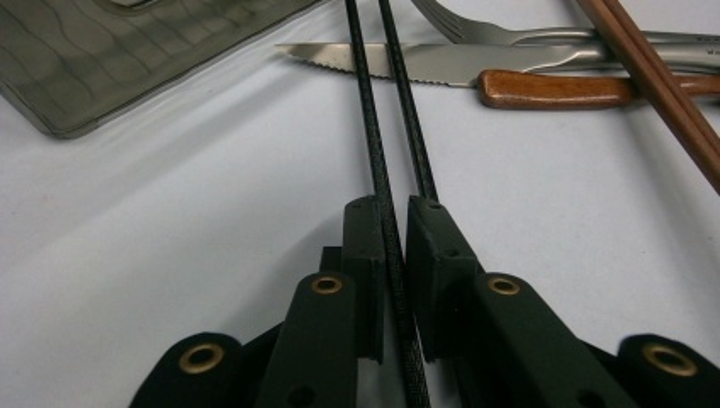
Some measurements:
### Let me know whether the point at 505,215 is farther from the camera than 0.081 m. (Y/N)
Y.

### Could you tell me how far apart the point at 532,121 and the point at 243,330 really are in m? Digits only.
0.131

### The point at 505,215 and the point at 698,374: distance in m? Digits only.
0.076

